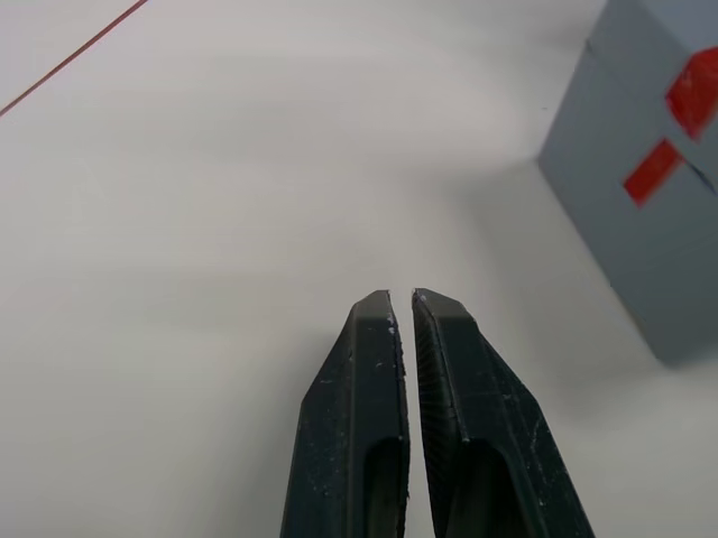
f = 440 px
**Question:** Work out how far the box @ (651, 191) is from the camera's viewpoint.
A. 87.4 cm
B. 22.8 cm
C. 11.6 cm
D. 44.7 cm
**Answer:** C

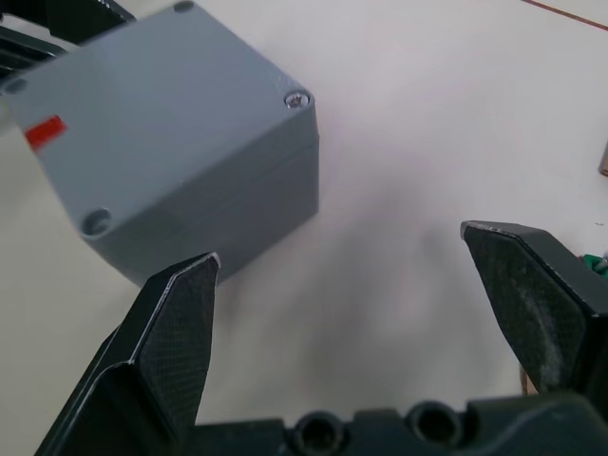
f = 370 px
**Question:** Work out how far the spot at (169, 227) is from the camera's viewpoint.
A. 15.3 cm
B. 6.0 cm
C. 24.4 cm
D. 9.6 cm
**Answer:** D

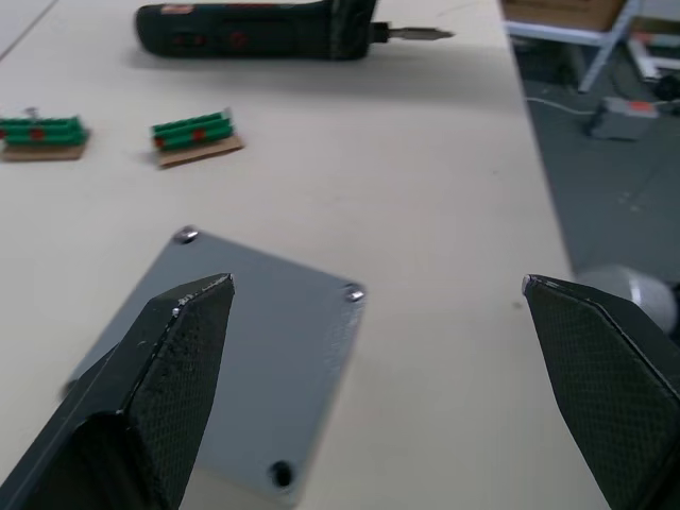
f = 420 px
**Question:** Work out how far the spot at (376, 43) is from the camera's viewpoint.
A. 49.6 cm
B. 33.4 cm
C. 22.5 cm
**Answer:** B

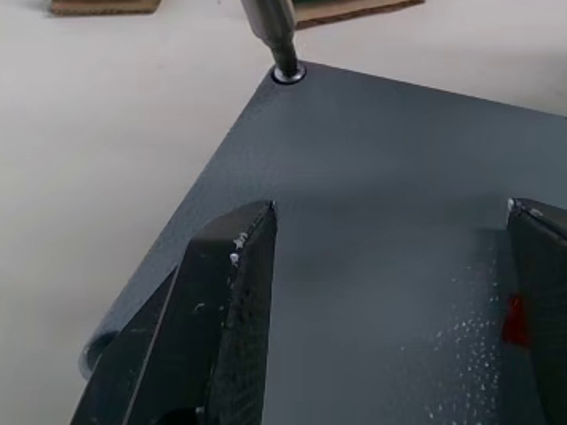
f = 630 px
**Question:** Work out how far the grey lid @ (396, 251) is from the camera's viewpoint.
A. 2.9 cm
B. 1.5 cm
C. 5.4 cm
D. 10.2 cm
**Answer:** D

